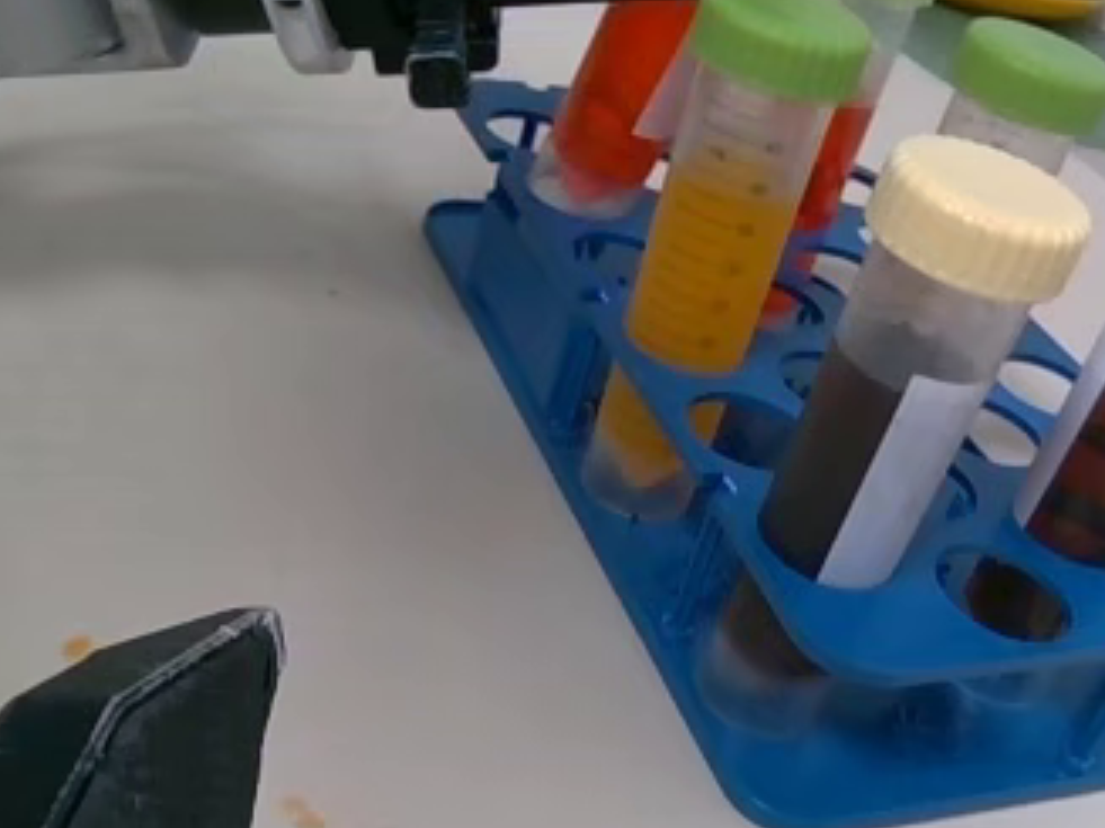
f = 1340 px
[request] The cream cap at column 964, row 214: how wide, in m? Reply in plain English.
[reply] The estimated width of the cream cap at column 964, row 214 is 0.033 metres.
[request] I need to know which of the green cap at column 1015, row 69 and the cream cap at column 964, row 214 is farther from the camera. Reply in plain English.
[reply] Looking at the green cap at column 1015, row 69 and the cream cap at column 964, row 214, the one further back is the green cap.
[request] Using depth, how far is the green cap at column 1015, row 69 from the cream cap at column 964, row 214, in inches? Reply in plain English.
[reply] distance from the green cap at column 1015, row 69 to the cream cap at column 964, row 214 is roughly 3.7 inches
